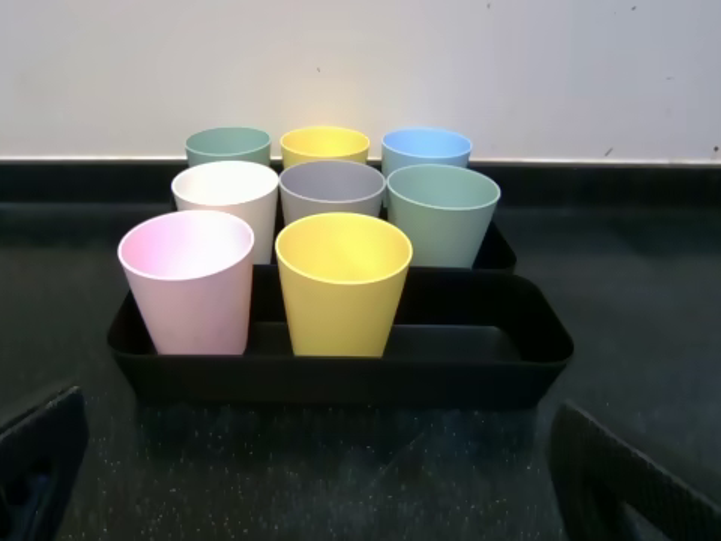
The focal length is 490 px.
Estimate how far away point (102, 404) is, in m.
0.287
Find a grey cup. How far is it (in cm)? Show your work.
Location: (326, 185)
Opposite edges: (282, 194), (385, 184)
Apparent span = sqrt((385 - 282)^2 + (194 - 184)^2) = 103 px
Actual span ≈ 7.4 cm
Distance = focal length * actual span / apparent span = 490 * 7.4 / 103 = 35.2 cm
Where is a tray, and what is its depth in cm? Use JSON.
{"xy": [479, 343], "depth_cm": 32.4}
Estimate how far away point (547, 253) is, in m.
0.417
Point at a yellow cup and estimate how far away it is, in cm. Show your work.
Location: (343, 253)
Opposite edges: (341, 354), (344, 213)
Apparent span = sqrt((344 - 341)^2 + (354 - 213)^2) = 141 px
Actual span ≈ 8.4 cm
Distance = focal length * actual span / apparent span = 490 * 8.4 / 141 = 29.2 cm
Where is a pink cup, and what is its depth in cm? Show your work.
Location: (187, 248)
Opposite edges: (185, 211), (185, 353)
Apparent span = 353 - 211 = 142 px
Actual span ≈ 8.3 cm
Distance = focal length * actual span / apparent span = 490 * 8.3 / 142 = 28.6 cm
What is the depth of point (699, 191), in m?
0.467
